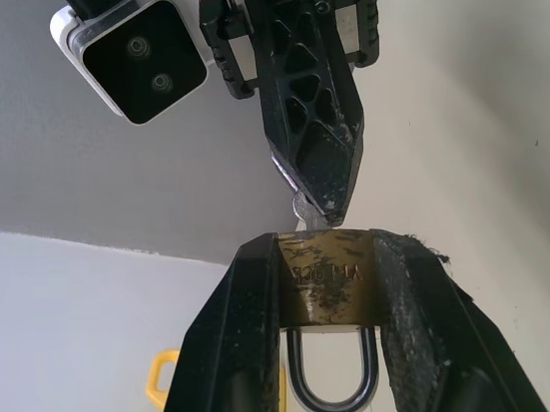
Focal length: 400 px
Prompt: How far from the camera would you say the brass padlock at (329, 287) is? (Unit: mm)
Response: 88 millimeters

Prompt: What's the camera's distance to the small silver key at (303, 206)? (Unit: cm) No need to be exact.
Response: 11 centimeters

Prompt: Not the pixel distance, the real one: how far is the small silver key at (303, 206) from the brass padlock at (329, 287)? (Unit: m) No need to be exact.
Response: 0.03 meters

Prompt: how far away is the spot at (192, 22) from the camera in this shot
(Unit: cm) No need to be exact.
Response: 15 centimeters

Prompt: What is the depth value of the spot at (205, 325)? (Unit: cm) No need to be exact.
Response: 7 centimeters

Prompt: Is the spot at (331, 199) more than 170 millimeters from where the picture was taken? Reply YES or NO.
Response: NO

